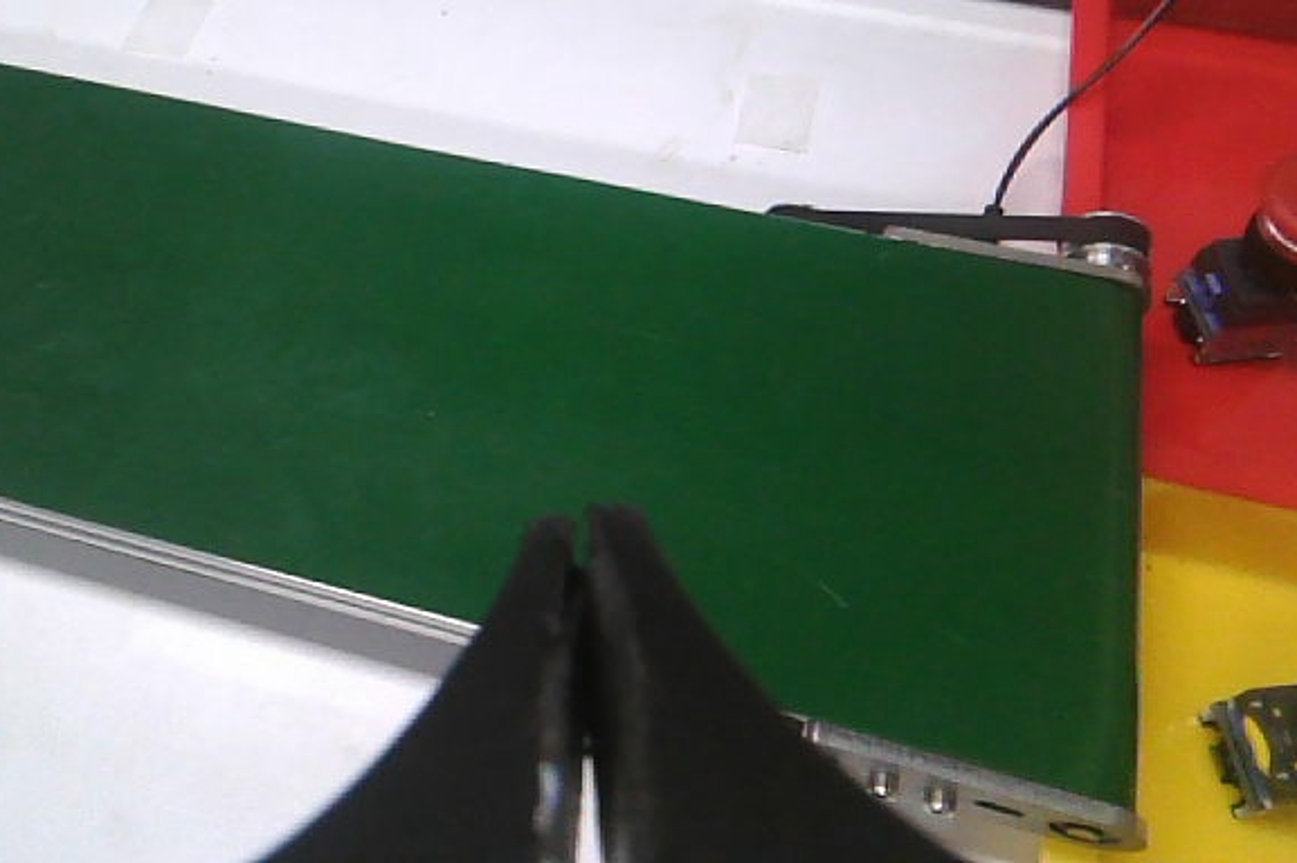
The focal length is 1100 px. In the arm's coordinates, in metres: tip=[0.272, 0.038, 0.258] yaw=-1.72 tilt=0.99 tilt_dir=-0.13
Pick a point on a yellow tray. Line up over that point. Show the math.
Yellow tray: pixel (1219, 553)
Where the gripper would land: below the picture
Gap right in the picture: about 0.190 m
Gap up in the picture: about 0.098 m
Picture right, in the arm's axes = (cos(yaw), sin(yaw)) = (cos(-1.72), sin(-1.72)) = (-0.149, -0.989)
Picture up, in the arm's axes = (-sin(yaw), cos(yaw)) = (0.989, -0.149)
Move = gap right * picture right + gap up * picture up = 0.190 * (-0.149, -0.989) + 0.098 * (0.989, -0.149) = (0.069, -0.203) m
Target = tip + move = (0.272, 0.038) + (0.069, -0.203) = (0.341, -0.165) m
Distance to move = sqrt(0.069^2 + (-0.203)^2) = 0.214 m
Lined up to begin with (within 0.02 m)? 0.214 >= 0.02, so no
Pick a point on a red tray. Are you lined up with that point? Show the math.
Red tray: pixel (1174, 142)
Where the gripper would land: below the picture
Gap right in the picture: about 0.228 m
Gap up in the picture: about 0.269 m
Picture right, in the arm's axes = (cos(yaw), sin(yaw)) = (cos(-1.72), sin(-1.72)) = (-0.149, -0.989)
Picture up, in the arm's axes = (-sin(yaw), cos(yaw)) = (0.989, -0.149)
Move = gap right * picture right + gap up * picture up = 0.228 * (-0.149, -0.989) + 0.269 * (0.989, -0.149) = (0.232, -0.266) m
Target = tip + move = (0.272, 0.038) + (0.232, -0.266) = (0.504, -0.228) m
Distance to move = sqrt(0.232^2 + (-0.266)^2) = 0.353 m
Lined up (within 0.02 m)? 0.353 >= 0.02, so no
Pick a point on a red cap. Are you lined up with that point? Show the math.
Red cap: pixel (1280, 216)
Where the gripper would land: below the picture
Gap right in the picture: about 0.204 m
Gap up in the picture: about 0.174 m
Picture right, in the arm's axes = (cos(yaw), sin(yaw)) = (cos(-1.72), sin(-1.72)) = (-0.149, -0.989)
Picture up, in the arm's axes = (-sin(yaw), cos(yaw)) = (0.989, -0.149)
Move = gap right * picture right + gap up * picture up = 0.204 * (-0.149, -0.989) + 0.174 * (0.989, -0.149) = (0.142, -0.228) m
Target = tip + move = (0.272, 0.038) + (0.142, -0.228) = (0.414, -0.190) m
Distance to move = sqrt(0.142^2 + (-0.228)^2) = 0.269 m
Lined up (within 0.02 m)? 0.269 >= 0.02, so no
